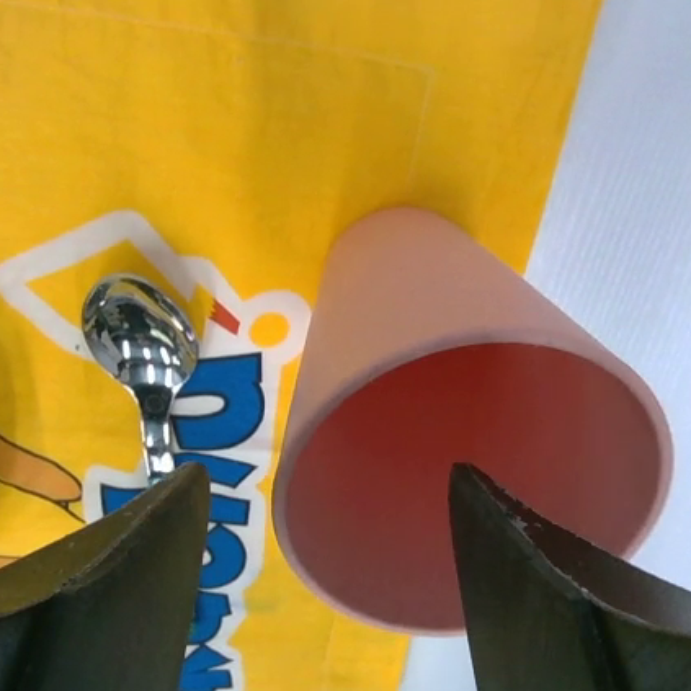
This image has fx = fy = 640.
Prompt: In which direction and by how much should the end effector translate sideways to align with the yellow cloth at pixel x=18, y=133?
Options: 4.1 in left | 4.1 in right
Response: 4.1 in left

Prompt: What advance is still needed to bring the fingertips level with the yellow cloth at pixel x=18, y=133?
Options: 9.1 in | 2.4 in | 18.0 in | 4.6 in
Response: 4.6 in

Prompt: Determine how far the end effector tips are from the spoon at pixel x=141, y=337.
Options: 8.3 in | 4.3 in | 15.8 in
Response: 4.3 in

